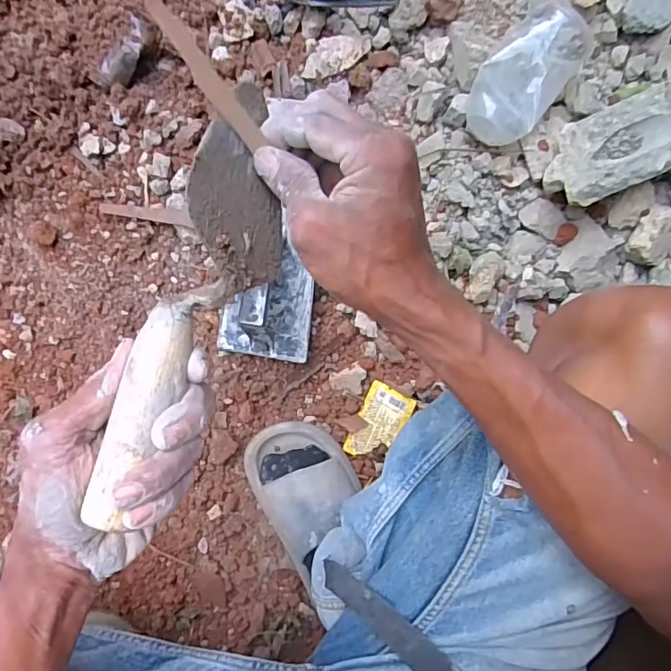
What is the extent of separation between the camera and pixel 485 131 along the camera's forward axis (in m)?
0.612

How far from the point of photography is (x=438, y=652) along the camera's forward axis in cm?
38.3

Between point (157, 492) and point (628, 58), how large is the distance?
2.633ft

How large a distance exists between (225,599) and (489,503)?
1.279 feet

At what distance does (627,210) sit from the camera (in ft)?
1.969

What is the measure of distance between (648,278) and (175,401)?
1.972 feet

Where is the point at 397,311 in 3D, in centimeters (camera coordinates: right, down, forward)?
(3.6, -1.4, 29.0)

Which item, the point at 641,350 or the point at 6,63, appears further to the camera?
the point at 6,63

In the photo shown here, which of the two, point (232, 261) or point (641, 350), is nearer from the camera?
point (232, 261)

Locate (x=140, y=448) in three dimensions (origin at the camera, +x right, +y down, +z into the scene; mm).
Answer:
(-104, 61, 273)

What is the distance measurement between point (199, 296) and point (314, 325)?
35.9cm

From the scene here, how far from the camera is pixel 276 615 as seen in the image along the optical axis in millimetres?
608

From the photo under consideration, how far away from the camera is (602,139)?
0.579m

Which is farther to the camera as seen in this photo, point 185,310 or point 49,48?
point 49,48

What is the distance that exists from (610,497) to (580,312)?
0.156m

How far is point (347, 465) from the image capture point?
630 mm

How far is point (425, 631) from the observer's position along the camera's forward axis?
399mm

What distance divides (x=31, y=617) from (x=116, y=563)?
0.157 feet

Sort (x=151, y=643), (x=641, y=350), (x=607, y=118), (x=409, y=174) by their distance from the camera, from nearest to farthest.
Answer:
(x=409, y=174), (x=641, y=350), (x=151, y=643), (x=607, y=118)

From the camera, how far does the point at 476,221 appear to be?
2.115 ft

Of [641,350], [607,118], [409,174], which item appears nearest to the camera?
[409,174]

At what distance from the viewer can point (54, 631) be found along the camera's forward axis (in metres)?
0.286

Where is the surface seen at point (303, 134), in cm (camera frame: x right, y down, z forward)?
(-1.7, -11.1, 28.2)
